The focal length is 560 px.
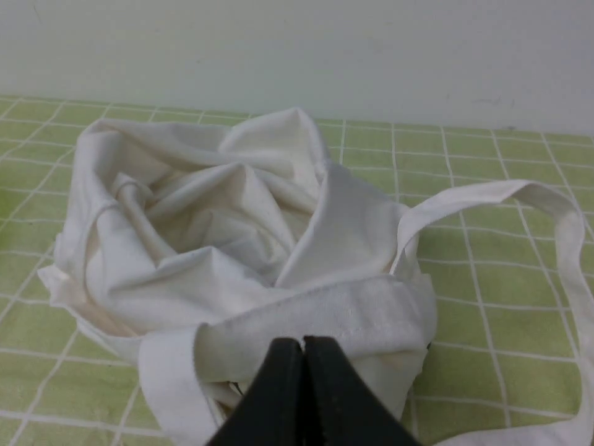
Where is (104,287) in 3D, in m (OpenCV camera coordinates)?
(-0.088, 0.030, 0.253)

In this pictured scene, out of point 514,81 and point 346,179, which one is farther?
point 514,81

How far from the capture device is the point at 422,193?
1.559 feet

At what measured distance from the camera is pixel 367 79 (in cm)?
56.7

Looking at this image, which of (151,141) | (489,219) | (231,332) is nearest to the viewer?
(231,332)

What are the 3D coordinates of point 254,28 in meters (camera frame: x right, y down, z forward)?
(-0.041, -0.187, 0.541)

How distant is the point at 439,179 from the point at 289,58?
19.2cm

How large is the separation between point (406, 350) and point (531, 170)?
0.349 metres

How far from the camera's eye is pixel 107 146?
1.009 ft

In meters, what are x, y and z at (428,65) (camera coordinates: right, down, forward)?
(0.127, -0.153, 0.553)

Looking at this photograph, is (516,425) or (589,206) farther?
(589,206)

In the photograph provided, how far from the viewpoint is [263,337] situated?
217 mm

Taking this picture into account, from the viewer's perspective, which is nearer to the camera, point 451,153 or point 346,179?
point 346,179

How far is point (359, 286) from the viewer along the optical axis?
0.758 ft

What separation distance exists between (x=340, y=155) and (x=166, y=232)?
22.9cm

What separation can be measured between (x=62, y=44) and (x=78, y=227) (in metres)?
0.361

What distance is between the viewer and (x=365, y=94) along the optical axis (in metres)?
0.578

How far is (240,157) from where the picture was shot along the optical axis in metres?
0.382

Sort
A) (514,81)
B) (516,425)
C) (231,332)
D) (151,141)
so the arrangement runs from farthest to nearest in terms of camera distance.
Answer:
(514,81), (151,141), (231,332), (516,425)

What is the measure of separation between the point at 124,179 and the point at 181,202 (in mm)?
43

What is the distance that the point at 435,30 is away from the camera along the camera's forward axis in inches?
20.90

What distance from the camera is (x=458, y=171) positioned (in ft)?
1.681

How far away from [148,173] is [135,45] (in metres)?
0.277
